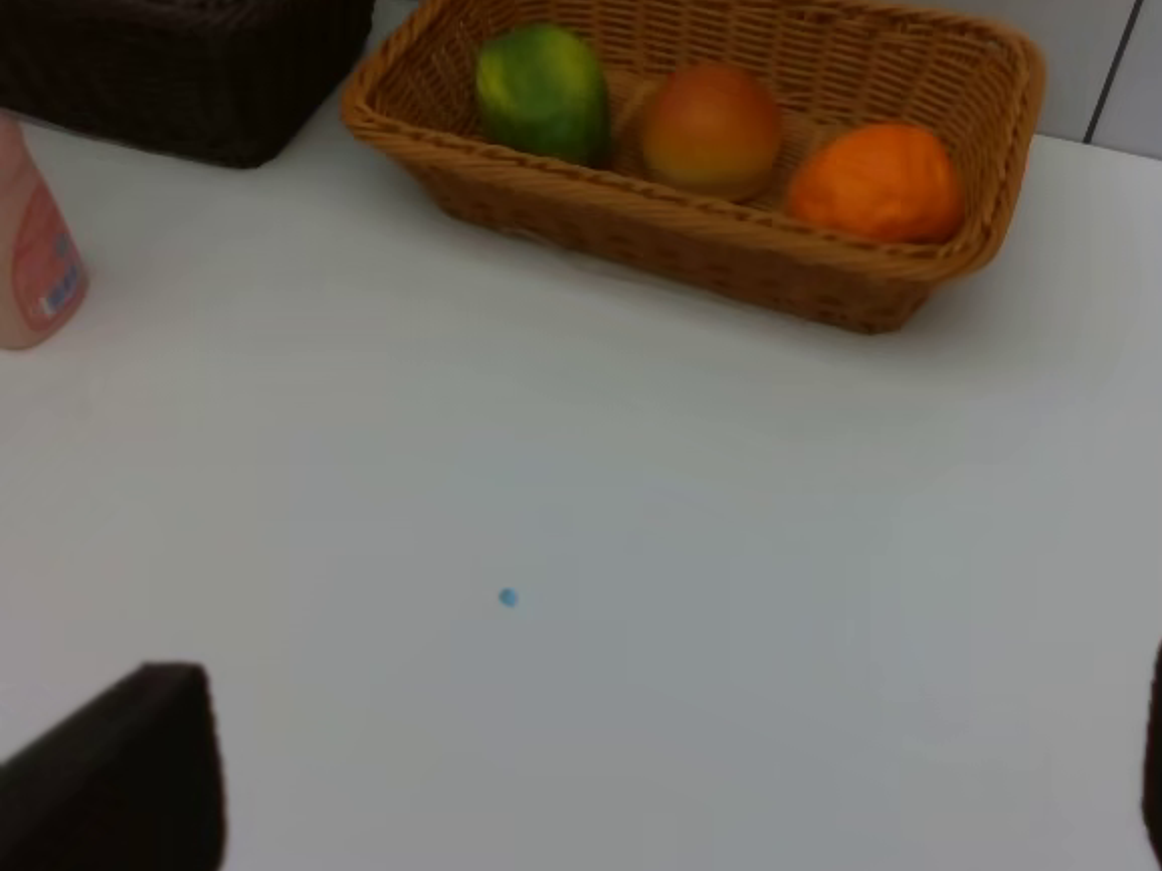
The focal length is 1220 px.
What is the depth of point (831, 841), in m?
0.38
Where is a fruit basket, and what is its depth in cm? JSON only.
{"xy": [847, 61], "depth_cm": 59.0}
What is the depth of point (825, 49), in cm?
59.0
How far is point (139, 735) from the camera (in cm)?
10.2
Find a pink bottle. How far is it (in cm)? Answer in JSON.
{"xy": [43, 274], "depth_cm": 48.9}
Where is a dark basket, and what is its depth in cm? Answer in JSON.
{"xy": [189, 33], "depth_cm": 50.7}
